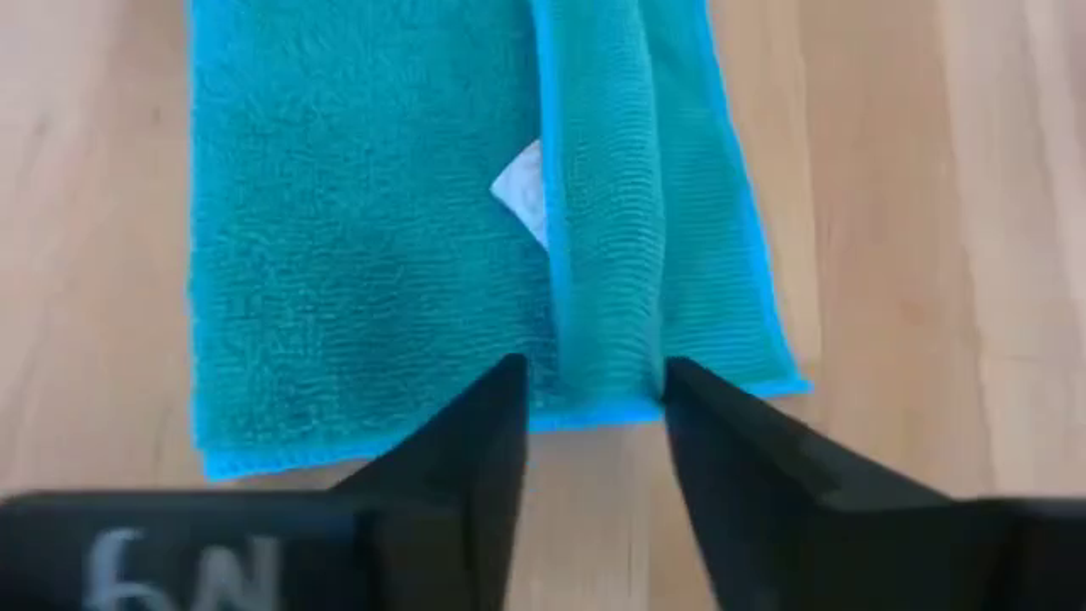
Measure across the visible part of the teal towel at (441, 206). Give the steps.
Physical size ≈ 13.8 cm
Edge pixels: (192, 241), (742, 166)
Apparent size = sqrt((742 - 192)^2 + (241 - 166)^2) = 555 px
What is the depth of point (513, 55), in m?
0.141
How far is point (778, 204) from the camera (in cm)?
15.5
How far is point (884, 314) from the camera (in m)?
0.151
